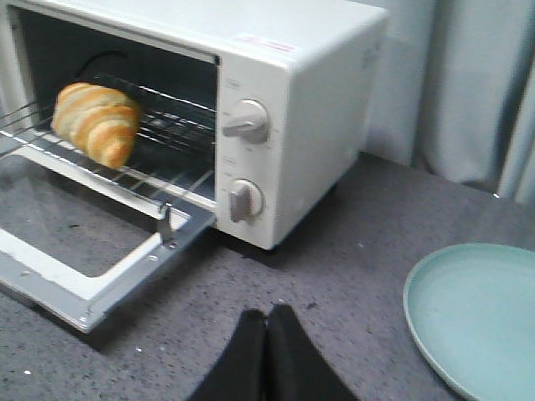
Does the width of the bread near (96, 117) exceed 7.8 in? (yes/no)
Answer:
No
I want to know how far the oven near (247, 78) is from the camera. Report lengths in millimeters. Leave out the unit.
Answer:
380
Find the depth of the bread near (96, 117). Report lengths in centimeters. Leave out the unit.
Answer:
47
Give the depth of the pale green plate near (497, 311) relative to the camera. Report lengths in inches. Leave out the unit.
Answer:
18
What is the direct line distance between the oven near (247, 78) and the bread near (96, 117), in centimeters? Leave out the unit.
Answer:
17
